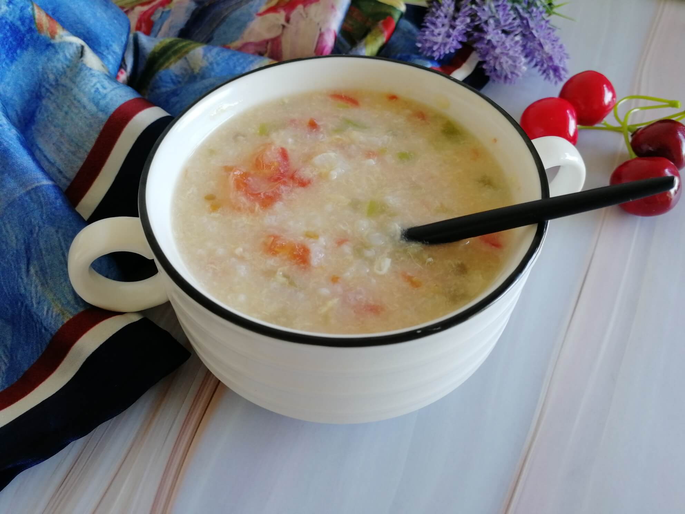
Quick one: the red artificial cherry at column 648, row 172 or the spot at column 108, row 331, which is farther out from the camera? The red artificial cherry at column 648, row 172
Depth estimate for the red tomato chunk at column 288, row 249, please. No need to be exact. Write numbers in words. Twenty-nine centimetres
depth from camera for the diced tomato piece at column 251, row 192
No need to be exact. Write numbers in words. Thirty-one centimetres
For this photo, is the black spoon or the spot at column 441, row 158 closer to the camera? The black spoon
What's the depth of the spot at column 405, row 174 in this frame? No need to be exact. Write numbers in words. Thirty-two centimetres
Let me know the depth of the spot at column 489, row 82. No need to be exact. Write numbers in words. Forty-three centimetres
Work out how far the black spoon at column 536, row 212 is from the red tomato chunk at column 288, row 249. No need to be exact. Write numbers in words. Eight centimetres
